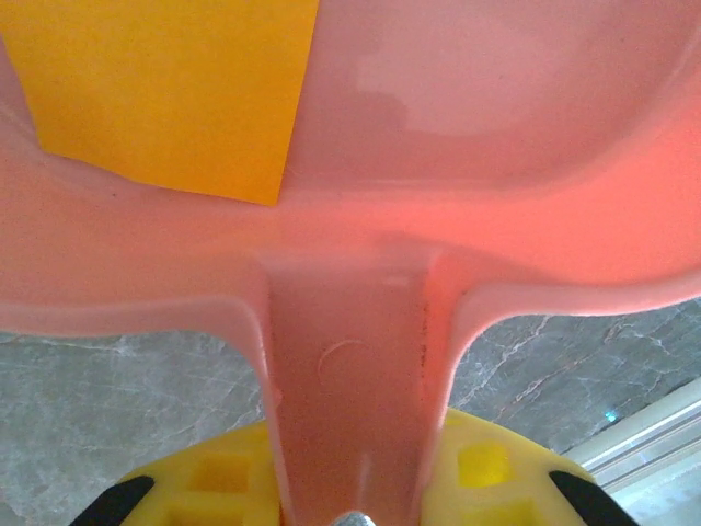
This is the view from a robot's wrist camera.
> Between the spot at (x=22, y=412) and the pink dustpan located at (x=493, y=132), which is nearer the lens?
the pink dustpan located at (x=493, y=132)
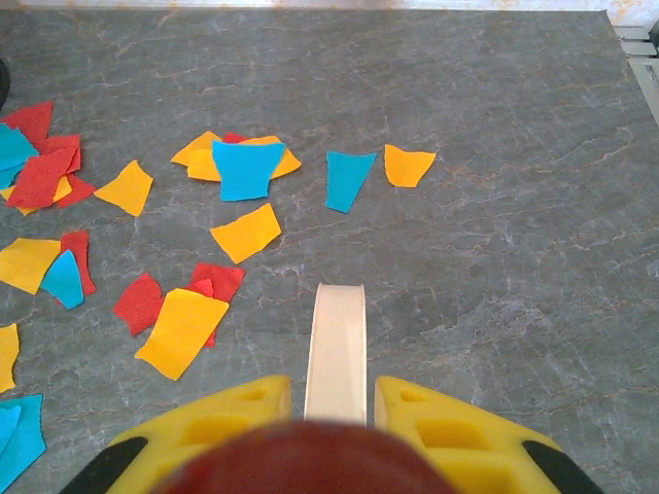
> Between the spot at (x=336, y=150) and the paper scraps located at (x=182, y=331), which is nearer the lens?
the paper scraps located at (x=182, y=331)
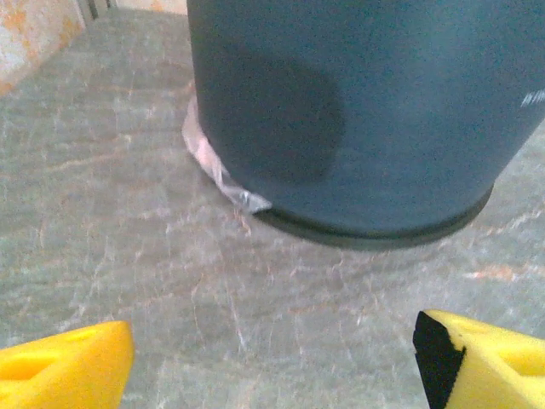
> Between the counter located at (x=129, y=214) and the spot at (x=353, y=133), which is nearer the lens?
the spot at (x=353, y=133)
